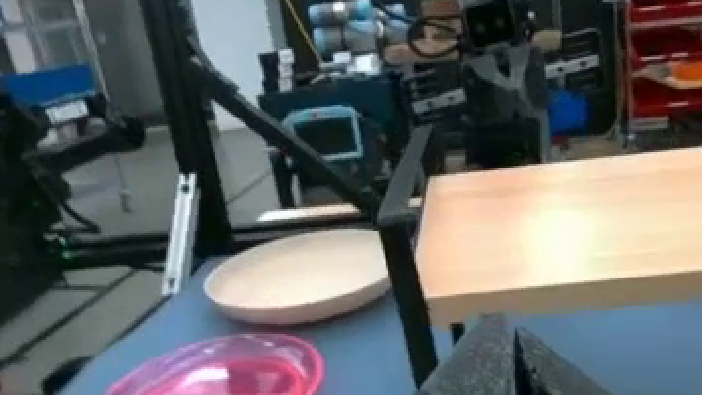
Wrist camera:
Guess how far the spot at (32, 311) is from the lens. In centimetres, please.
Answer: 335.4 centimetres
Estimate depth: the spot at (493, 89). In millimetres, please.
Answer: 525 millimetres
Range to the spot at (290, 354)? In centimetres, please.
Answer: 50.5 centimetres
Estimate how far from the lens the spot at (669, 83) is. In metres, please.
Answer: 2.794 metres
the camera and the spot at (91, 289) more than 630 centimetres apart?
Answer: no
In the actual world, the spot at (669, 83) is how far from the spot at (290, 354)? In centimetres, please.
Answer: 281.8 centimetres
